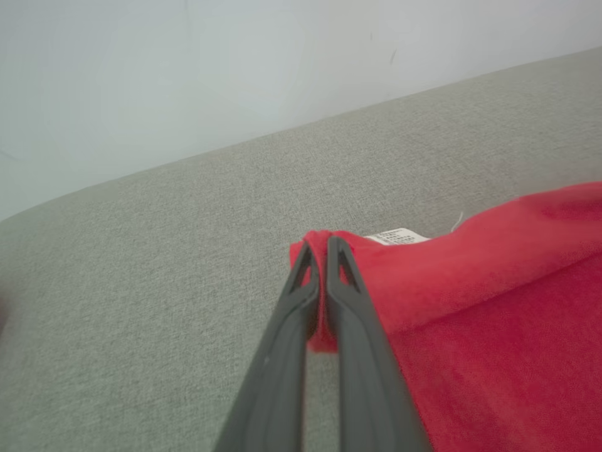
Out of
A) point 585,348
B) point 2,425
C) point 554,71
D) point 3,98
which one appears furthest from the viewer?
point 3,98

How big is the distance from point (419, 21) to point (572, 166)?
1.145 ft

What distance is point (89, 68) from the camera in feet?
1.286

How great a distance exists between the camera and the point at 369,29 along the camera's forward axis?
425mm

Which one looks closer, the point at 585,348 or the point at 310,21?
the point at 585,348

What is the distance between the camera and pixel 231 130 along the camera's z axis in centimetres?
47.7

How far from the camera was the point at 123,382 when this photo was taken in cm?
15.1

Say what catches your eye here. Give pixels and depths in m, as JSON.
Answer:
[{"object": "red cloth", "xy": [544, 314], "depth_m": 0.130}]

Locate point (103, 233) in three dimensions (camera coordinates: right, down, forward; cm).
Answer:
(-15.8, 0.6, 25.0)

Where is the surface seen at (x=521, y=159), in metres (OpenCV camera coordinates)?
(0.158, -0.048, 0.207)

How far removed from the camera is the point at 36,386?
16.1cm

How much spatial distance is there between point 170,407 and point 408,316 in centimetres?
11.8

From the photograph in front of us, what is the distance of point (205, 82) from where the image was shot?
42.8 centimetres

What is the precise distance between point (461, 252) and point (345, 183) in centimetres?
10.0

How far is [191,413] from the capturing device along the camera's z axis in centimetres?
13.5

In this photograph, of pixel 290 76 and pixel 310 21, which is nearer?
pixel 310 21

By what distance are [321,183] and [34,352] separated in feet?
0.688

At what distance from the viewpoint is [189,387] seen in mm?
143
